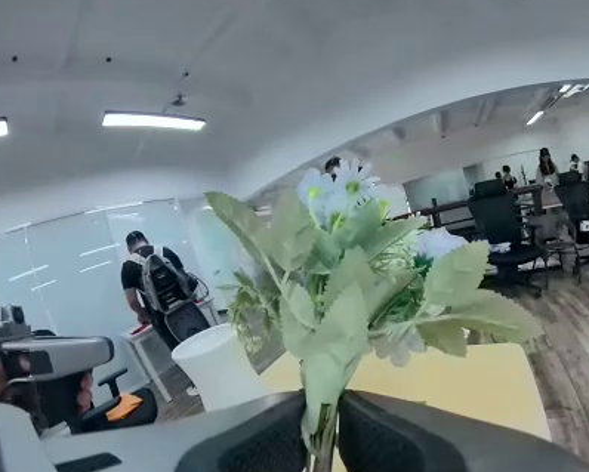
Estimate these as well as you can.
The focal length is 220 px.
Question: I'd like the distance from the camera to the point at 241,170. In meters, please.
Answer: 4.50 m or so.

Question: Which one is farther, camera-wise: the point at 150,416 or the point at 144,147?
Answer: Looks like the point at 144,147.

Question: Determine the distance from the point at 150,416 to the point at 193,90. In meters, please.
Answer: Around 4.04 m.

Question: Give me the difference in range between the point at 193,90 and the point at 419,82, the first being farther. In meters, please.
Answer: The point at 193,90 sits 0.71 m further back.

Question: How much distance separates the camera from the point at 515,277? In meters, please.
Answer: Roughly 1.79 m from the viewpoint.

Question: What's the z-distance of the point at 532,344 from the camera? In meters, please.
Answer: Its depth is about 0.93 m.

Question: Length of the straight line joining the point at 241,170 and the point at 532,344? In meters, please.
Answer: Somewhere around 4.90 m.

